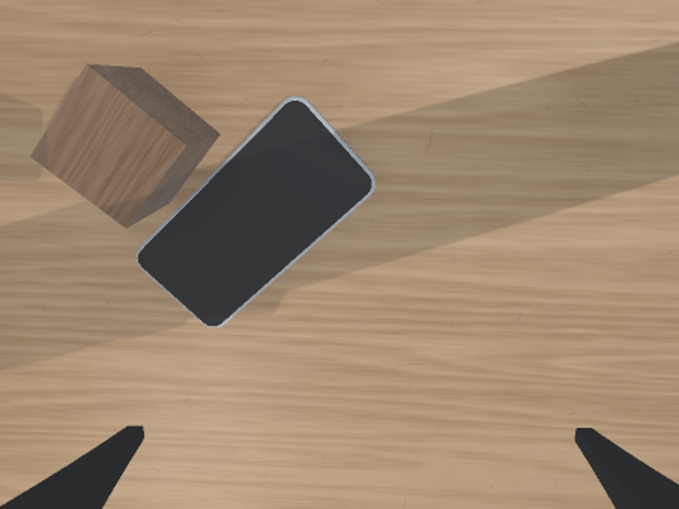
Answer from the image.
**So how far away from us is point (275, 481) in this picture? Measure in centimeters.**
37.0 centimeters.

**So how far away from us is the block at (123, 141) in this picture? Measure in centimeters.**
23.4 centimeters.

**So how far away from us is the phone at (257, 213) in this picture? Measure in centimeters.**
29.1 centimeters.

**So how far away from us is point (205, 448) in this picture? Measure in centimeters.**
36.3 centimeters.

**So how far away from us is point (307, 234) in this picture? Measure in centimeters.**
29.3 centimeters.

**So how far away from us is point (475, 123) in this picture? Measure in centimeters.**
27.3 centimeters.

